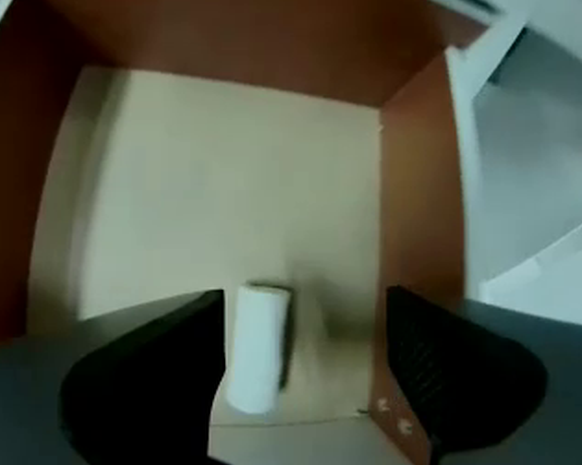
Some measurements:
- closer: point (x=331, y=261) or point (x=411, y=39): point (x=411, y=39)
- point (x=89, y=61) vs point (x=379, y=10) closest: point (x=379, y=10)
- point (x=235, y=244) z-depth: 8 inches
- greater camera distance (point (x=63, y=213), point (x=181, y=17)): point (x=63, y=213)
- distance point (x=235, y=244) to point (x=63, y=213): 6 inches
